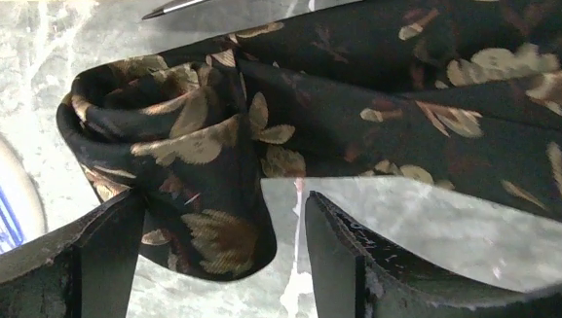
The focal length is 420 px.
Question: By how much does the camera's distance to point (30, 18) exceed its distance to point (521, 98)?
Answer: Point (30, 18) is farther by 64 millimetres.

Question: At what distance from the camera does point (393, 28) appear?
Answer: Around 145 millimetres.

Question: Checking: how far is point (30, 18) from point (340, 114)?
Answer: approx 172 millimetres

Question: what depth is point (340, 114) at
Answer: 155 millimetres from the camera.

Question: Estimate depth: point (28, 5).
Answer: The camera is 204 millimetres from point (28, 5).

Question: camera to point (484, 104) distance pls
Answer: It's about 147 millimetres away.

Question: What's the z-distance of point (559, 73) from the camera?
Answer: It's roughly 139 millimetres from the lens.

